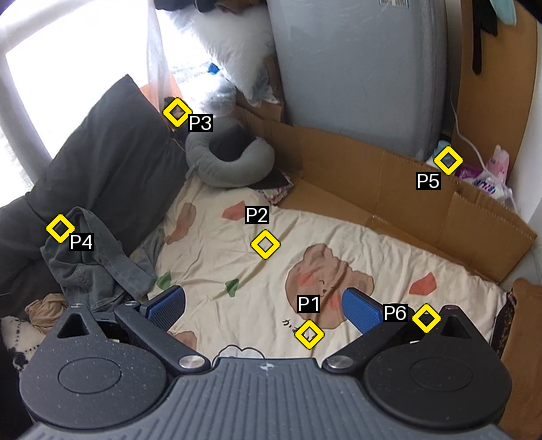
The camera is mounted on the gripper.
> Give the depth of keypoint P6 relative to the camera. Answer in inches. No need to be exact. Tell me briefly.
3 inches, roughly.
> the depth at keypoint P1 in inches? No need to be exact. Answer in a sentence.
The camera is 20 inches from keypoint P1.
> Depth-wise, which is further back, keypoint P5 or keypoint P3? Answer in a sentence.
My answer is keypoint P3.
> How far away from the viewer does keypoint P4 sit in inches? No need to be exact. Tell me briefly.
About 21 inches from the camera.
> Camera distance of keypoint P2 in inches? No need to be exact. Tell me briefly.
Around 27 inches.
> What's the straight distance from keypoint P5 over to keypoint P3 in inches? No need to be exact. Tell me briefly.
Close to 34 inches.
